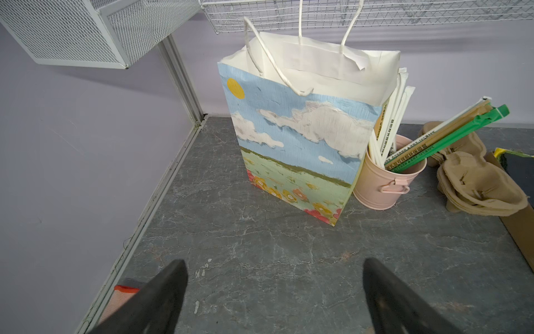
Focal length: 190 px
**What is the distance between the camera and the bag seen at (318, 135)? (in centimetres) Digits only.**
23.2

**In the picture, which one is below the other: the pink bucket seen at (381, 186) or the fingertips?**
the fingertips

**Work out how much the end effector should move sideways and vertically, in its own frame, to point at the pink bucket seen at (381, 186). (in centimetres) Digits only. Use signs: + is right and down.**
[20.2, 9.5]

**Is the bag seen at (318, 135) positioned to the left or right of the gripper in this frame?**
right

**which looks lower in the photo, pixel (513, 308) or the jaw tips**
pixel (513, 308)

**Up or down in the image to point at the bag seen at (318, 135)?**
up

